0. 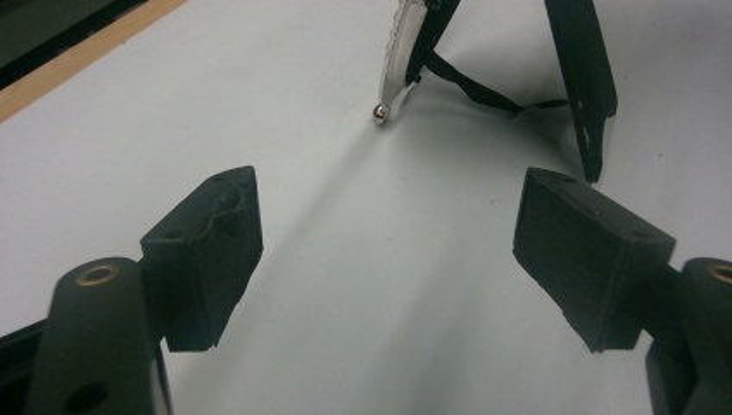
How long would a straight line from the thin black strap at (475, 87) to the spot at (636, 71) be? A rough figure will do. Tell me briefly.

Roughly 9 centimetres in a straight line.

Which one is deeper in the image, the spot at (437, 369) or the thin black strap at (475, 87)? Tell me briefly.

That would be the thin black strap at (475, 87).

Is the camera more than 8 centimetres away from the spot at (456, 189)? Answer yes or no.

Yes.

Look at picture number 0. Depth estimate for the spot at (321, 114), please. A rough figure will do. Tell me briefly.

Close to 23 centimetres.

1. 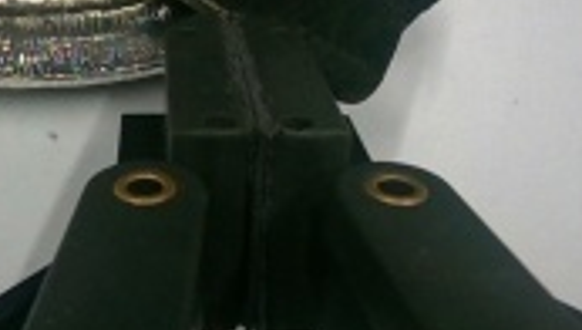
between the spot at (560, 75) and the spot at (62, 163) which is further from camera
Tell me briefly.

The spot at (560, 75), it's more distant.

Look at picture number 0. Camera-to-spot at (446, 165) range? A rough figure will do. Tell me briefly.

Approximately 20 centimetres.

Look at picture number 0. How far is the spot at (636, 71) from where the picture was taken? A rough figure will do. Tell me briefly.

It's roughly 22 centimetres from the lens.

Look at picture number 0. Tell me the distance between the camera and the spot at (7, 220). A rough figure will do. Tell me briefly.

The camera is 21 centimetres from the spot at (7, 220).

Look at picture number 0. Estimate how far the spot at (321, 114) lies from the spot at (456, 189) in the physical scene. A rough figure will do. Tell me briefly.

Approximately 10 centimetres.

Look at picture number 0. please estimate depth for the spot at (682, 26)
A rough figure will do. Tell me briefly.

It's 24 centimetres away.

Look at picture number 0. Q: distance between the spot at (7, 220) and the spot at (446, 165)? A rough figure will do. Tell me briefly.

Close to 25 centimetres.

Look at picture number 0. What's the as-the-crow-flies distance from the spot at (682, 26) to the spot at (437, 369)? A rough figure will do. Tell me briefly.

Straight line: 27 centimetres.

